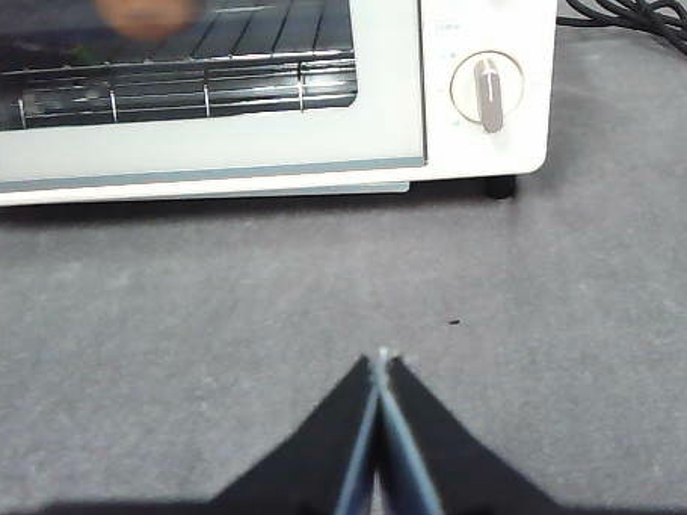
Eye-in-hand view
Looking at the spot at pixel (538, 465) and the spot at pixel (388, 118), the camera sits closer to the spot at pixel (538, 465).
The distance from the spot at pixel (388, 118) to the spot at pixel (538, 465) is 0.19 m.
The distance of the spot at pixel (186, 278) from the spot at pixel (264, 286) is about 0.04 m.
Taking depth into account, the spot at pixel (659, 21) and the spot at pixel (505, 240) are 0.34 m apart.
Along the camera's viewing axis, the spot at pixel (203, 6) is 0.33 m out.
